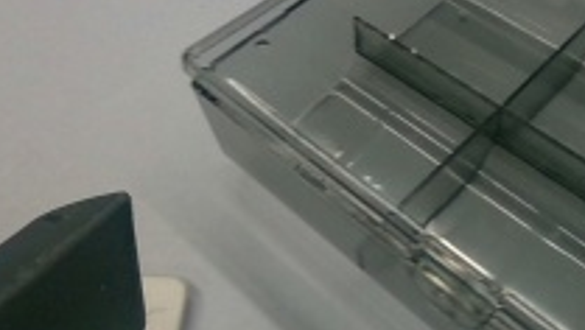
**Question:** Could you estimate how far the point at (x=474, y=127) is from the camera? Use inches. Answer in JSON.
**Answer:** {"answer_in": 8.0}

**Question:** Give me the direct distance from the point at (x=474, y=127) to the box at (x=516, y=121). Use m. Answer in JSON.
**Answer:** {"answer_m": 0.014}

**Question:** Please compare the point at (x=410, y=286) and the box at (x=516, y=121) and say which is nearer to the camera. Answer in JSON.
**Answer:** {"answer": "point at (x=410, y=286)"}

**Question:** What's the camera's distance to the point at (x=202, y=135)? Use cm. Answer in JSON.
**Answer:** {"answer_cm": 22.0}

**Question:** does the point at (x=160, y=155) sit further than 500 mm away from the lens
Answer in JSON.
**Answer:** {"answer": false}

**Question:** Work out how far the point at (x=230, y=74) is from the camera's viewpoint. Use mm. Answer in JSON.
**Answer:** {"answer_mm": 197}

